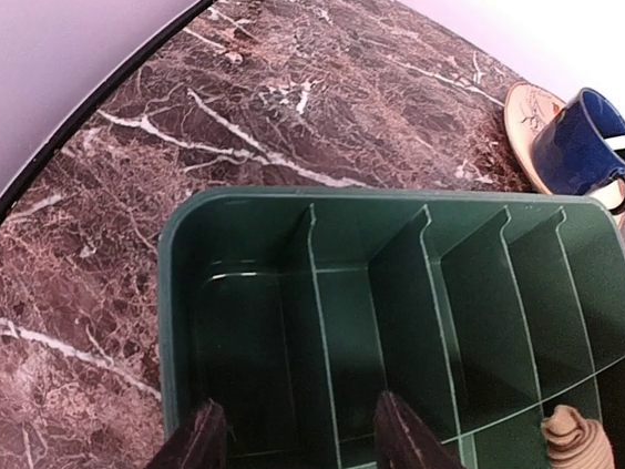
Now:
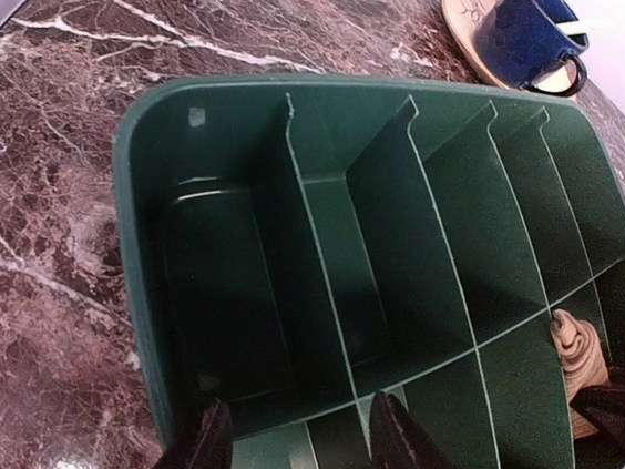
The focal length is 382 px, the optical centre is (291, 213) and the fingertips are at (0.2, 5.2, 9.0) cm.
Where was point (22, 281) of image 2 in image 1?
[110, 378]
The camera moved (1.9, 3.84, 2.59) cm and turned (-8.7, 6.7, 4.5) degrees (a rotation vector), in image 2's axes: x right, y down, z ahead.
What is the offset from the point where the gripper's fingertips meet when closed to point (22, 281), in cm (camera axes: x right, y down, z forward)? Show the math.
Match in image 1: (110, 378)
Lens distortion: too large to triangulate
Depth ≈ 15.4 cm
Right of the camera ≈ -13.3 cm
Down from the camera ≈ 3.3 cm
Offset = (right, down, depth) - fingertips = (-13.3, 3.3, 15.4) - (0.2, 5.2, 9.0) = (-13.5, -1.9, 6.4) cm
Between the fingers? no
